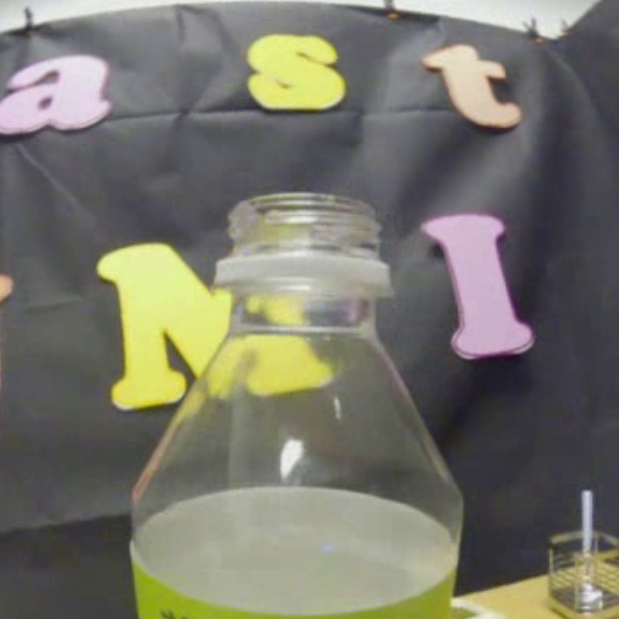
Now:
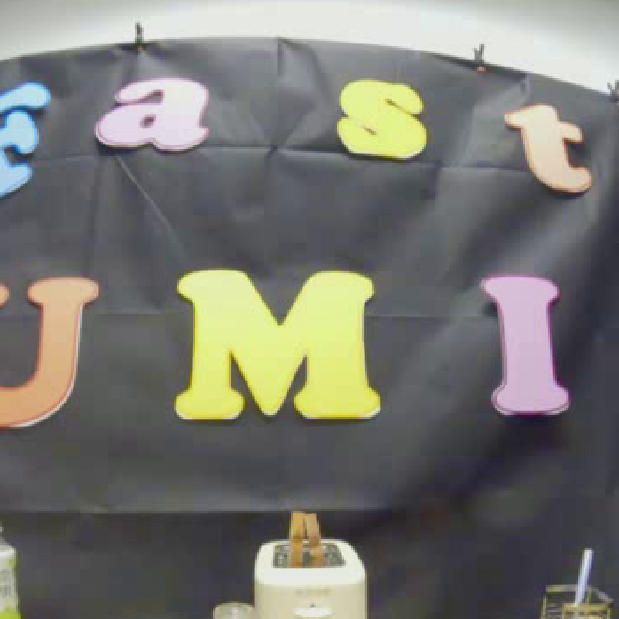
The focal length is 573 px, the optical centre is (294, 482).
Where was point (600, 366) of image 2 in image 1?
[558, 298]
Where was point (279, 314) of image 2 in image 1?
[210, 283]
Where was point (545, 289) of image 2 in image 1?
[490, 226]
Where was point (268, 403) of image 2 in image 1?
[212, 379]
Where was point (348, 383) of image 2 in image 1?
[295, 347]
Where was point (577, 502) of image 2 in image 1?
[557, 443]
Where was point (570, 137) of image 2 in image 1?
[493, 74]
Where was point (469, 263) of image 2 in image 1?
[406, 207]
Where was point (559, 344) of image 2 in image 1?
[513, 280]
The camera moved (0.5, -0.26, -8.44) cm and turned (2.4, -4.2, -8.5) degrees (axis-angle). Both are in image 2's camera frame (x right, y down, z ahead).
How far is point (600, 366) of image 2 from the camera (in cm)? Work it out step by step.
Same point in image 1: (558, 298)
Lens distortion: too large to triangulate
Depth ≈ 96.9 cm
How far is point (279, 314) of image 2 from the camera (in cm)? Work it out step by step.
Same point in image 1: (210, 283)
Lens distortion: too large to triangulate
Depth ≈ 90.3 cm
